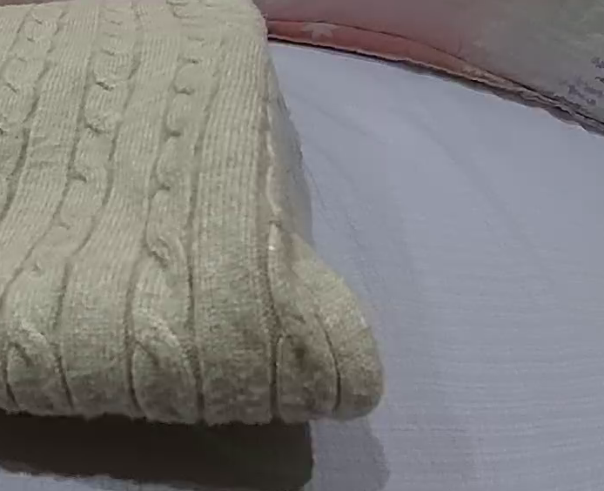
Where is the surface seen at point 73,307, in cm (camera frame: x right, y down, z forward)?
(-4.0, 1.0, 8.7)

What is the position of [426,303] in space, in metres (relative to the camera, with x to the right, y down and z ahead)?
(0.041, 0.017, 0.170)

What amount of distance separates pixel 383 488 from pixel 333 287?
52mm

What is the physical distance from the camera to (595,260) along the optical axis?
23.2cm

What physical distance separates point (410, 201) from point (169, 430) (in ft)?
0.460

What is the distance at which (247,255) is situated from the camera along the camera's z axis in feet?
0.309

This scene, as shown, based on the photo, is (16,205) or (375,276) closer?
(16,205)

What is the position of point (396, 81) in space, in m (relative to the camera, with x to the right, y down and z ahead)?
(0.063, -0.103, 0.321)

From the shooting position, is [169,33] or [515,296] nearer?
[169,33]

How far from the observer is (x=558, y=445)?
14.0 centimetres

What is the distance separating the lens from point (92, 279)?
9.1 centimetres

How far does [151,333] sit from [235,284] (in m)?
0.017

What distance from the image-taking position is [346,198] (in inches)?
8.06

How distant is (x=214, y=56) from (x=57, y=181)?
5.6 cm

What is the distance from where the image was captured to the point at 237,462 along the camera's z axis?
0.112 metres

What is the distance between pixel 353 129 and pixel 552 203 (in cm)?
11.0

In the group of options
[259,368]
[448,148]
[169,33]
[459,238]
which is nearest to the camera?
[259,368]

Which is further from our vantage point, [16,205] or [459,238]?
[459,238]

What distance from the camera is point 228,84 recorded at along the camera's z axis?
0.424 feet

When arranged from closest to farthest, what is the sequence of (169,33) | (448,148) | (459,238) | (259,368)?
(259,368) → (169,33) → (459,238) → (448,148)

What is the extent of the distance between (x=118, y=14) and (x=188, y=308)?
0.120m

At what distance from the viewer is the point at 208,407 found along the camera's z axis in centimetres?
9.3

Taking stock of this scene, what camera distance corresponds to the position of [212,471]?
0.109 m
